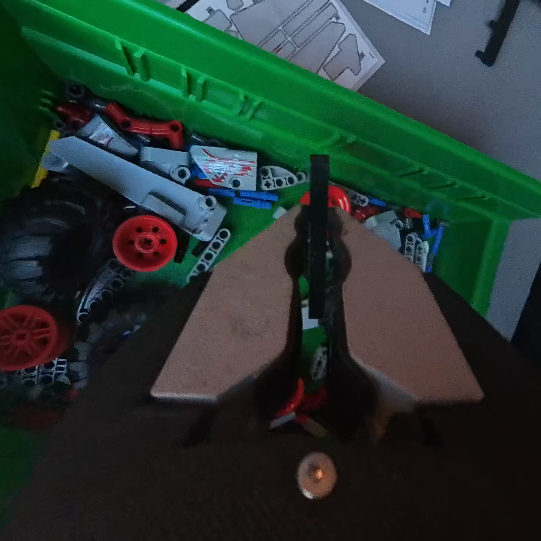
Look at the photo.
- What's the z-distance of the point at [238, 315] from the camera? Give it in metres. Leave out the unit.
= 0.085
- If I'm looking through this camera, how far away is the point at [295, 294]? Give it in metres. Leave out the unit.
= 0.090
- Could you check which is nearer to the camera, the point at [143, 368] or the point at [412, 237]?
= point at [143, 368]
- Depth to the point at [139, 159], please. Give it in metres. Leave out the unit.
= 0.197
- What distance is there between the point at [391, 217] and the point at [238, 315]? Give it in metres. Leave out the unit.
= 0.178
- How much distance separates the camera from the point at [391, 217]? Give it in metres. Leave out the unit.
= 0.228
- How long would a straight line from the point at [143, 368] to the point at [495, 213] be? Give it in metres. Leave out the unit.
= 0.222
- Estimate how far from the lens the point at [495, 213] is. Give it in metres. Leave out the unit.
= 0.200
